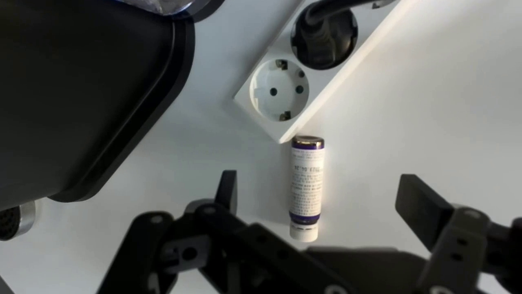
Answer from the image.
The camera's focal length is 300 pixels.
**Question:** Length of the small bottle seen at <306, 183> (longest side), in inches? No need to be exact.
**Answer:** Best guess, 3 inches.

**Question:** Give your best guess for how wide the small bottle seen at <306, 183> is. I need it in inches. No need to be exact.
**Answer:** roughly 1 inch

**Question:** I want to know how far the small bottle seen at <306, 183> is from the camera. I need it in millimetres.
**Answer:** I'd estimate 214 millimetres.

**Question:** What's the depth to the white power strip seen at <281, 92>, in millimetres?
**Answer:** Roughly 207 millimetres.

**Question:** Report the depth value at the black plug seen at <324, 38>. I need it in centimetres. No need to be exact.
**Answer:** 15 centimetres.

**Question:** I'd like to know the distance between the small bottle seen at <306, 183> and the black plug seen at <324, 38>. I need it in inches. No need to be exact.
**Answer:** roughly 4 inches

